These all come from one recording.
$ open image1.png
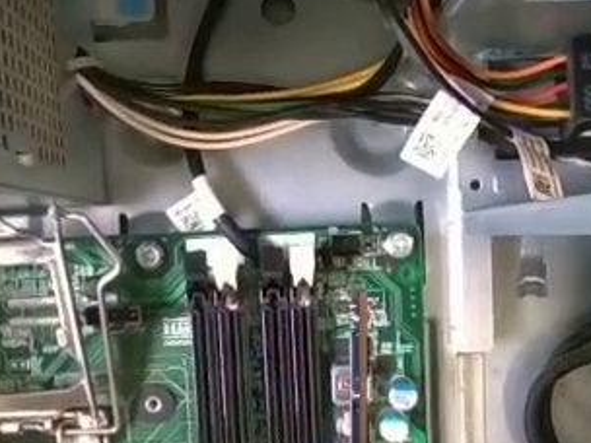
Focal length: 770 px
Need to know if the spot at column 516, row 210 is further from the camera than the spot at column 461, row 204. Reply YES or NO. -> NO.
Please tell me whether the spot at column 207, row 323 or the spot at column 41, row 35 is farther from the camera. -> The spot at column 207, row 323.
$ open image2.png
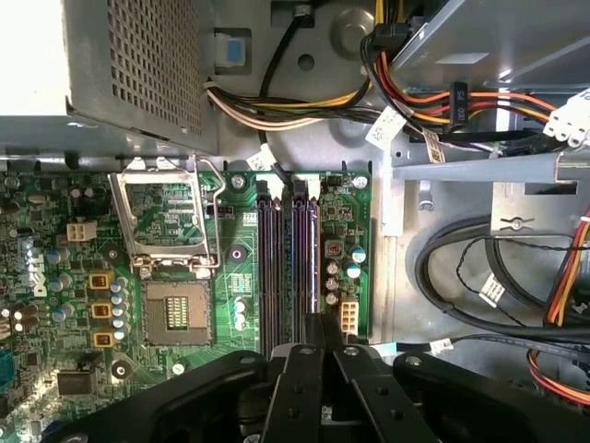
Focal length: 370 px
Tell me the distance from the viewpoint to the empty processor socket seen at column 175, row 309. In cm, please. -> 22.4 cm.
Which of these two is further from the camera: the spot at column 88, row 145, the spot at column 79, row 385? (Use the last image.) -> The spot at column 79, row 385.
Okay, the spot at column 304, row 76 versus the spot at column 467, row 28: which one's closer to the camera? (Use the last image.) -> The spot at column 467, row 28.
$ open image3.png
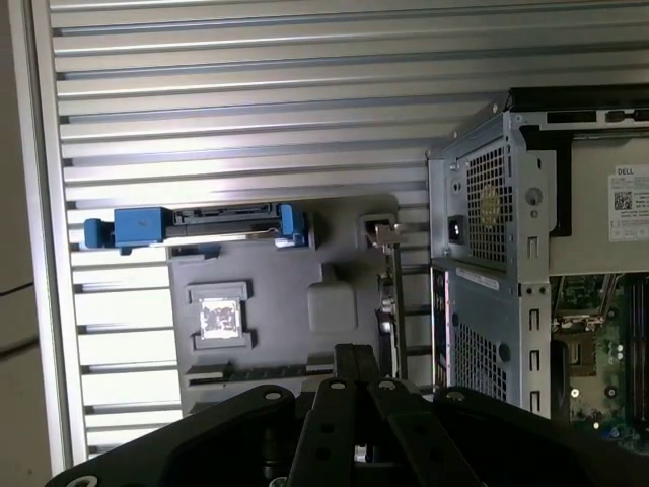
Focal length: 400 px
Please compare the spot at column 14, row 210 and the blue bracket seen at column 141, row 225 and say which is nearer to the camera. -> The blue bracket seen at column 141, row 225.
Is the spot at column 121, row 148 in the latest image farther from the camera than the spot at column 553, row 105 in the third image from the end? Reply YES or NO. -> YES.
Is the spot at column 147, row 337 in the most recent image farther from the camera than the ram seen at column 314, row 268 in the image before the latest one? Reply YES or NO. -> YES.
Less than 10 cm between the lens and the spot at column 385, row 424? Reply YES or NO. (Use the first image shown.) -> NO.
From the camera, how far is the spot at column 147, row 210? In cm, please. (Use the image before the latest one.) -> 21.6 cm.
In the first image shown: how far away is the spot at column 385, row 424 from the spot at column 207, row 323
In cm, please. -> 5.9 cm.
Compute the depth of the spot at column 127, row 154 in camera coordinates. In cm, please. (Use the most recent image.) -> 37.3 cm.
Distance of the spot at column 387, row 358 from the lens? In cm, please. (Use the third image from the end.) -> 22.2 cm.
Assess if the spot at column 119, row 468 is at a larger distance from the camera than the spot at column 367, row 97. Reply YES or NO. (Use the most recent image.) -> NO.
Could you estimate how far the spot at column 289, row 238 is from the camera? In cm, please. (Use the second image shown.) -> 21.7 cm.
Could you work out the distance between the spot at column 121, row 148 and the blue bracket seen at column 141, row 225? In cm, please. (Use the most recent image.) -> 19.7 cm.
